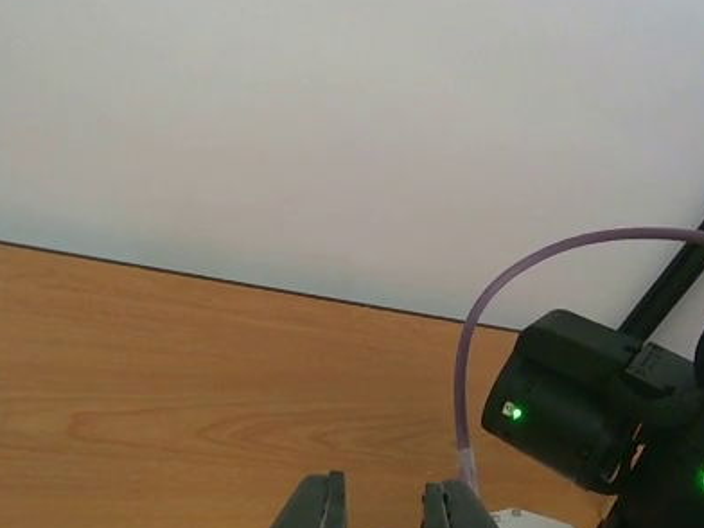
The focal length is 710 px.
- Is pixel x=223, y=365 more distant from the camera than 40 in?
- No
- How much farther from the viewer is pixel x=660, y=196 than pixel x=598, y=464?
- 21.5 in
- how far away is pixel x=598, y=464 from pixel x=634, y=399
- 1.3 in
- At what distance from the camera does pixel x=60, y=248 appear?
- 26.3 in
- Compare the depth of pixel x=505, y=180 and pixel x=634, y=399; which is closer to the camera?
- Pixel x=634, y=399
- Estimate how far from the lens pixel x=255, y=241 is.
- 28.5 in
- Give the 3D distance separating pixel x=505, y=180 and pixel x=60, y=248.
- 18.1 in
- Calculate the distance from pixel x=255, y=241 to pixel x=223, y=365.
- 6.4 in
